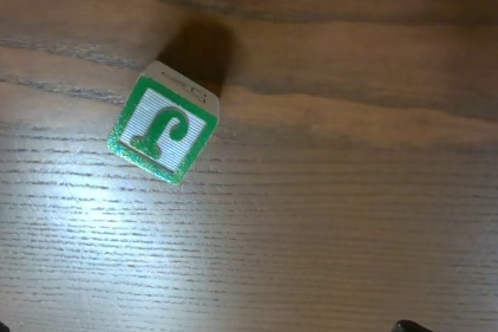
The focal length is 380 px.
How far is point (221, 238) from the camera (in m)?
0.185
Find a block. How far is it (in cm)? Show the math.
Position in the image: (165, 125)
Endpoints: (127, 101), (204, 144)
Size in pixels = sqrt((204 - 127)^2 + (144 - 101)^2) = 88 px
Real size: about 2.9 cm
Depth = focal length * real size / size in pixels = 380 * 2.9 / 88 = 12.5 cm
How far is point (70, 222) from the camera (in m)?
0.186
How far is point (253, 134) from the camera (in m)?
0.159
